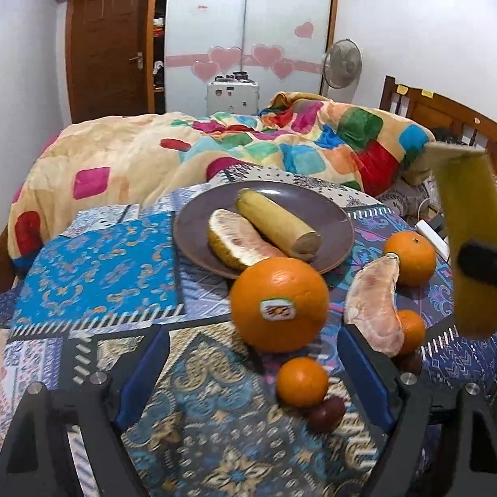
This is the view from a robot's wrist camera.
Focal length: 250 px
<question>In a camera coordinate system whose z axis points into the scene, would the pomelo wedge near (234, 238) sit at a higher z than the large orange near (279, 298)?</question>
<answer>Yes</answer>
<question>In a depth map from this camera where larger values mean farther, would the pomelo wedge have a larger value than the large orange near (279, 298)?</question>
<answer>Yes</answer>
